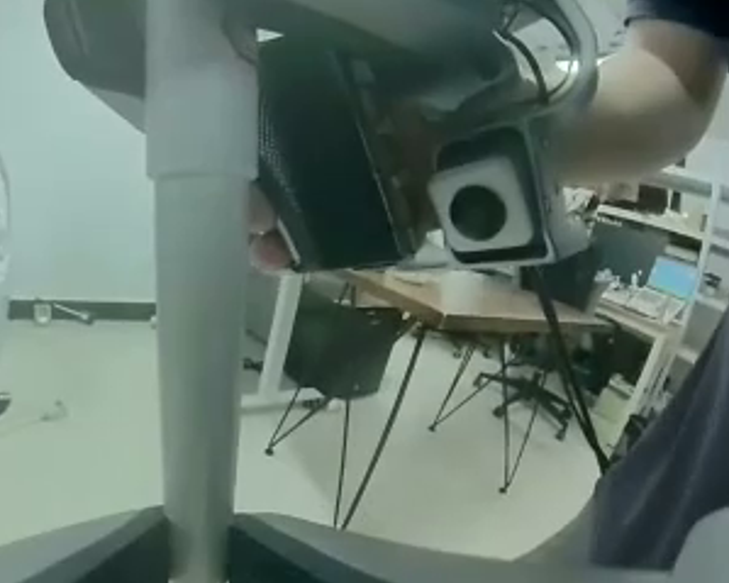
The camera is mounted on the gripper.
Prompt: Camera-to-spot at pixel <481, 484> range?
A: 60.4 centimetres
B: 151.9 centimetres
C: 95.8 centimetres
D: 38.1 centimetres
Response: B

Prompt: Am I right that the spot at pixel <249, 474> is closer to the camera than the spot at pixel <432, 442>, or not?
A: Yes
B: No
Response: A

Prompt: Compare the depth of the spot at pixel <154, 459> and the spot at pixel <266, 430>; which is closer to the camera?
A: the spot at pixel <266, 430>
B: the spot at pixel <154, 459>
Response: B

Prompt: what is distance of the spot at pixel <40, 489> to the camera
A: 65.7 centimetres
B: 122.5 centimetres
C: 228.4 centimetres
D: 425.7 centimetres
Response: A

